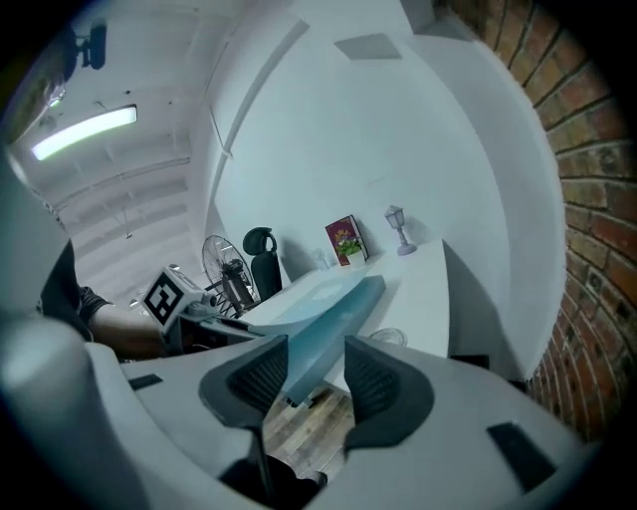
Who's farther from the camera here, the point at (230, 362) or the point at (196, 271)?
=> the point at (196, 271)
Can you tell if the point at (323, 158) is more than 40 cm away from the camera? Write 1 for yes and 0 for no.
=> 1
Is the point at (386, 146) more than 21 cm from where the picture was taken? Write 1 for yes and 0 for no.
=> 1
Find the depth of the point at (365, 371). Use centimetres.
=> 7.8 cm
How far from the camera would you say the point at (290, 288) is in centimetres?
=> 79.7 cm
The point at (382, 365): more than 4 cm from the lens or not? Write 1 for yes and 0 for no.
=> 1
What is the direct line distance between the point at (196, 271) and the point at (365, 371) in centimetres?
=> 565.4 cm
